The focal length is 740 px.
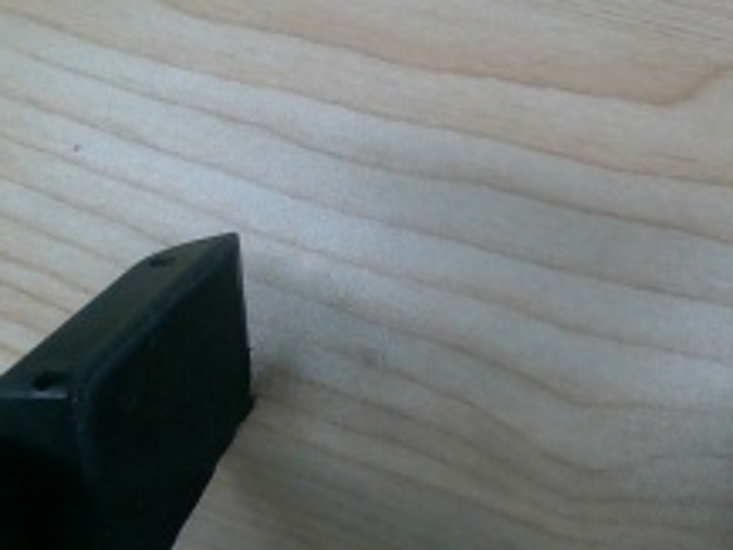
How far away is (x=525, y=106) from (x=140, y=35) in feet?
0.23

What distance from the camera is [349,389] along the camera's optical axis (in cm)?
10.2

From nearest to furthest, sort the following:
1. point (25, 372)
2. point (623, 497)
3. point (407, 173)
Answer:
point (25, 372) < point (623, 497) < point (407, 173)

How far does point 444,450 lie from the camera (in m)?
0.10

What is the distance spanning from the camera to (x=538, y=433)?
0.315ft

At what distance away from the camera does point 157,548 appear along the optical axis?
2.96 inches

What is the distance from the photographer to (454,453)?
9.7cm

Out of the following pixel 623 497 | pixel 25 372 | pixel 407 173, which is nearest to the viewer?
pixel 25 372

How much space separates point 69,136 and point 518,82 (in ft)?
0.25

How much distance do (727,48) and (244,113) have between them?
3.31 inches

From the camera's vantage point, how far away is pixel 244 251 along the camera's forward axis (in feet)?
0.37

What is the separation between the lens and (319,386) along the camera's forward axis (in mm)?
103

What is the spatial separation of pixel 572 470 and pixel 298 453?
0.04 metres

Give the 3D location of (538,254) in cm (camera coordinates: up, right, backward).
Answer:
(0.3, 2.6, -10.7)

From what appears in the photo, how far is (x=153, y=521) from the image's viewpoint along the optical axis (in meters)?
0.07

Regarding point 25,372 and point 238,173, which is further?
point 238,173

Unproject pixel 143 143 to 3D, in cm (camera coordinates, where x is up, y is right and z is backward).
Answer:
(2.2, -3.6, -12.5)

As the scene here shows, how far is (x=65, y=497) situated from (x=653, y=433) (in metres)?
0.07

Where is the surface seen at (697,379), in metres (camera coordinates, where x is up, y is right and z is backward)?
(-0.014, 0.045, -0.096)

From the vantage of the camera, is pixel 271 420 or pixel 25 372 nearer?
pixel 25 372

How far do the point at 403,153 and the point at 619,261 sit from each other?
0.04 meters

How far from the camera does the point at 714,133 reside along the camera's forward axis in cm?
11.2
